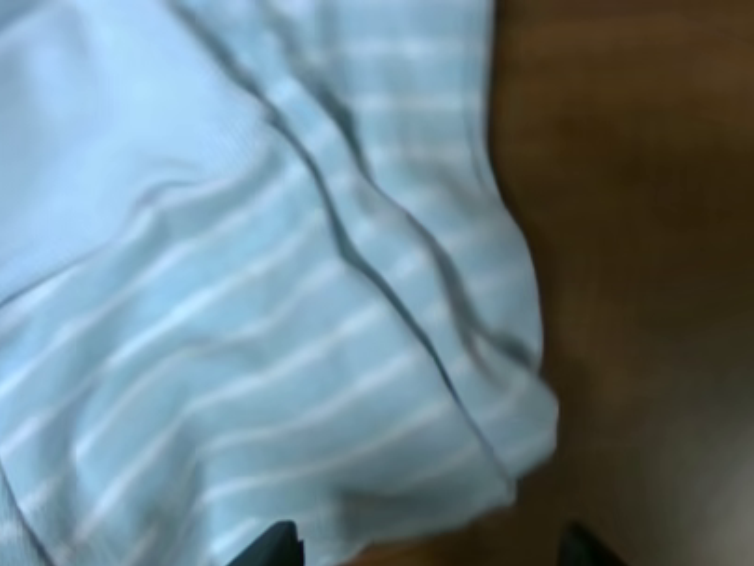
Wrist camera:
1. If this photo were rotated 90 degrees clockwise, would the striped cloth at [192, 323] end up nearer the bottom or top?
top
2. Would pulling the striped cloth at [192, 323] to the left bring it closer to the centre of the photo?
no
